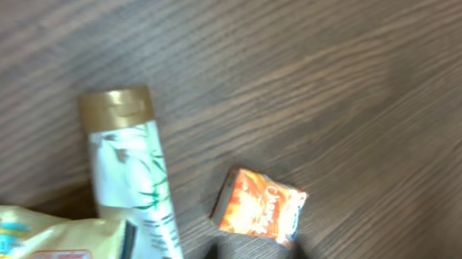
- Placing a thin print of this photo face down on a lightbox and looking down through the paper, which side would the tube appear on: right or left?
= right
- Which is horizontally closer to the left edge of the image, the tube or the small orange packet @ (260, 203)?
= the tube
